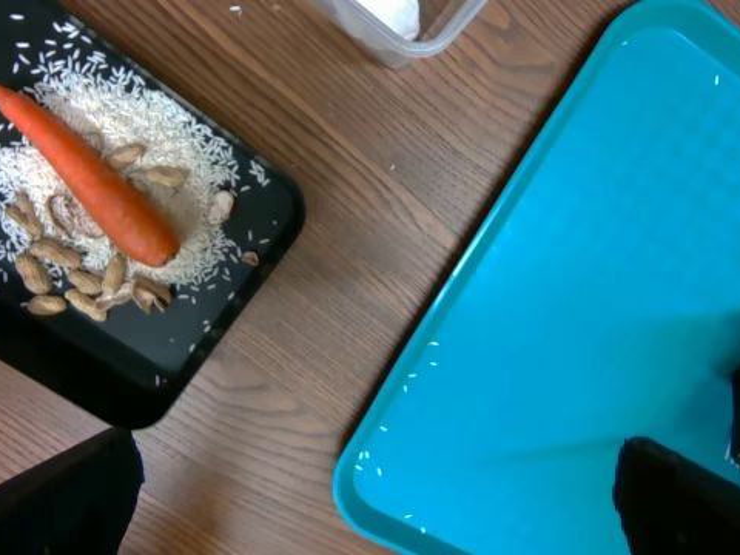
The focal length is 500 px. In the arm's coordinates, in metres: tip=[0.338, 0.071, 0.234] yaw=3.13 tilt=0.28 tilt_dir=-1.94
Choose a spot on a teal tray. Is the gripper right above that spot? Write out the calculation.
Teal tray: at (591, 326)
Spot straight below the gripper: (342, 258)
Error right in the image ≈ 0.174 m
Error up in the image ≈ -0.048 m
Image right, in the arm's axes = (cos(yaw), sin(yaw)) = (cos(3.13), sin(3.13)) = (-1.000, 0.012)
Image up, in the arm's axes = (-sin(yaw), cos(yaw)) = (-0.012, -1.000)
Move = error right · image right + error up · image up = 0.174 · (-1.000, 0.012) + (-0.048) · (-0.012, -1.000) = (-0.173, 0.050) m
New position = tip + move = (0.338, 0.071) + (-0.173, 0.050) = (0.165, 0.121) m
Length of the move = √((-0.173)² + 0.050²) = 0.180 m
Lined up (within 0.02 m)? 0.180 ≥ 0.02, so no
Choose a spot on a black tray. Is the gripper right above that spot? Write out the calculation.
Black tray: at (119, 364)
Spot straight below the gripper: (342, 258)
Error right in the image ≈ -0.147 m
Error up in the image ≈ -0.070 m
Image right, in the arm's axes = (cos(yaw), sin(yaw)) = (cos(3.13), sin(3.13)) = (-1.000, 0.012)
Image up, in the arm's axes = (-sin(yaw), cos(yaw)) = (-0.012, -1.000)
Move = error right · image right + error up · image up = -0.147 · (-1.000, 0.012) + (-0.070) · (-0.012, -1.000) = (0.148, 0.068) m
New position = tip + move = (0.338, 0.071) + (0.148, 0.068) = (0.486, 0.139) m
Length of the move = √(0.148² + 0.068²) = 0.163 m
Lined up (within 0.02 m)? 0.163 ≥ 0.02, so no
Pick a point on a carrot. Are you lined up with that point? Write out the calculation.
Carrot: at (122, 213)
Spot straight below the gripper: (342, 258)
Error right in the image ≈ -0.122 m
Error up in the image ≈ 0.032 m
Image right, in the arm's axes = (cos(yaw), sin(yaw)) = (cos(3.13), sin(3.13)) = (-1.000, 0.012)
Image up, in the arm's axes = (-sin(yaw), cos(yaw)) = (-0.012, -1.000)
Move = error right · image right + error up · image up = -0.122 · (-1.000, 0.012) + 0.032 · (-0.012, -1.000) = (0.122, -0.033) m
New position = tip + move = (0.338, 0.071) + (0.122, -0.033) = (0.460, 0.038) m
Length of the move = √(0.122² + (-0.033)²) = 0.126 m
Lined up (within 0.02 m)? 0.126 ≥ 0.02, so no
